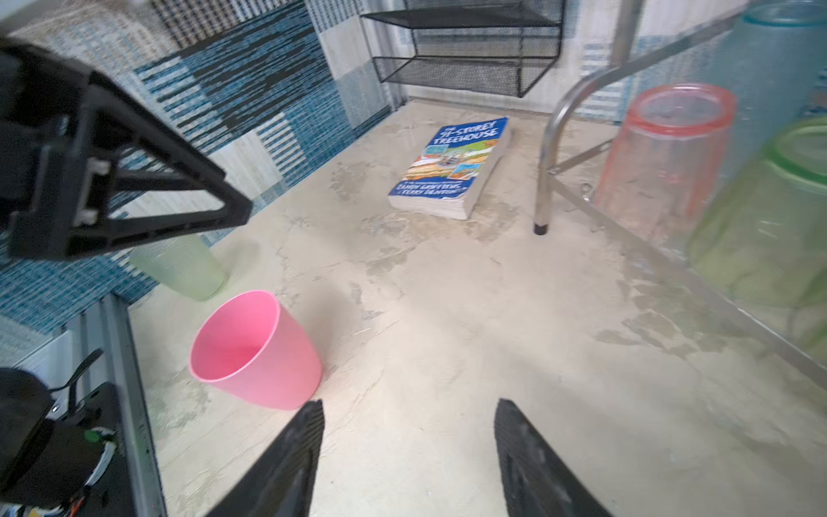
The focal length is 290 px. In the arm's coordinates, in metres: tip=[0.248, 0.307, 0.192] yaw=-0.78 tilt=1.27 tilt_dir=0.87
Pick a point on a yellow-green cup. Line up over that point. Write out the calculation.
Yellow-green cup: pixel (179, 268)
Spot straight below the gripper: (465, 504)
Error right in the image ≈ -0.340 m
Error up in the image ≈ 0.237 m
Image right, in the arm's axes = (cos(yaw), sin(yaw)) = (cos(-0.78), sin(-0.78)) = (0.711, -0.703)
Image up, in the arm's axes = (-sin(yaw), cos(yaw)) = (0.703, 0.711)
Move = error right × image right + error up × image up = -0.340 × (0.711, -0.703) + 0.237 × (0.703, 0.711) = (-0.075, 0.408) m
New position = tip + move = (0.248, 0.307) + (-0.075, 0.408) = (0.173, 0.715) m
Length of the move = √((-0.075)² + 0.408²) = 0.415 m
Lined up before the move (within 0.02 m)? 0.415 ≥ 0.02, so no
